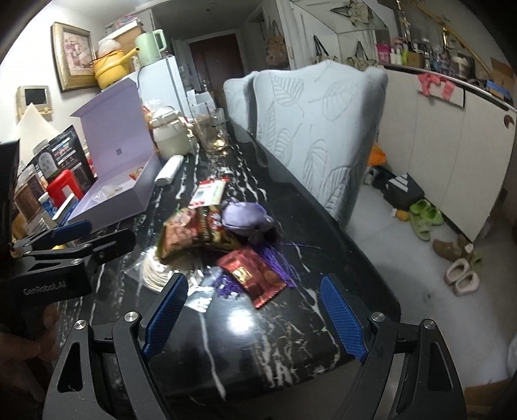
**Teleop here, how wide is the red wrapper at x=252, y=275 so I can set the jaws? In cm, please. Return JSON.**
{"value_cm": 4}

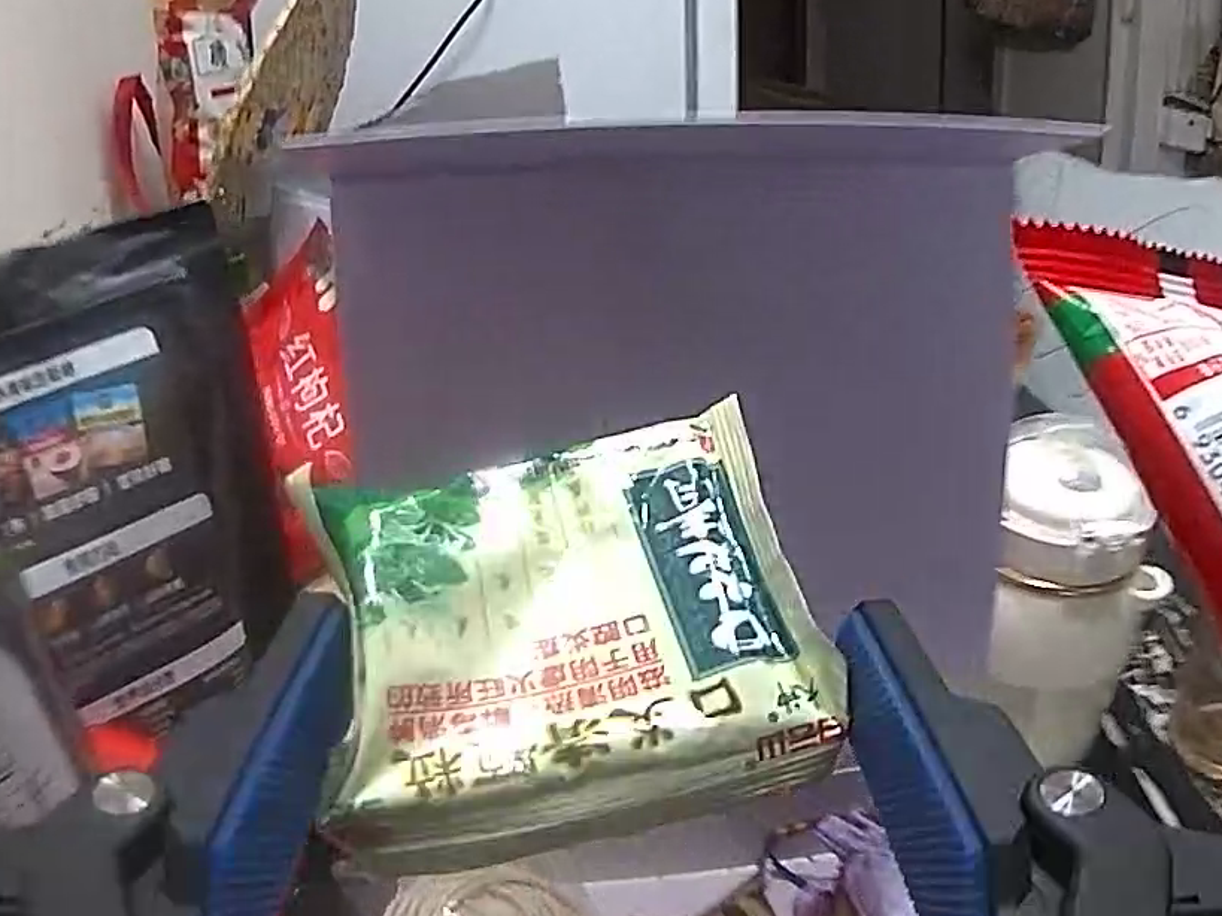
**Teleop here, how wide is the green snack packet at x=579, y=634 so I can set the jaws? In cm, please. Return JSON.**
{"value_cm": 6}

